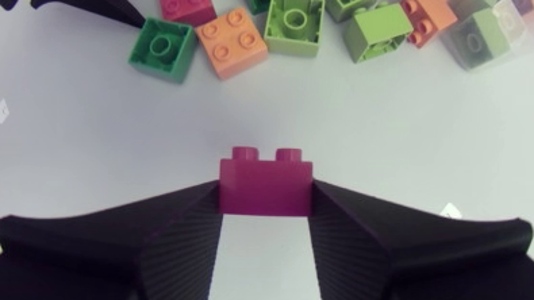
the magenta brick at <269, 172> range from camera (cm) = 9.6
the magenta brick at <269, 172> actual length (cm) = 3.0
